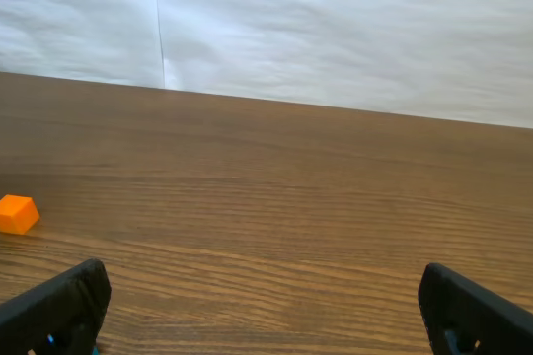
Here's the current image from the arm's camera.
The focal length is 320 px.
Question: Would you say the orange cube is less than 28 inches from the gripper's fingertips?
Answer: Yes

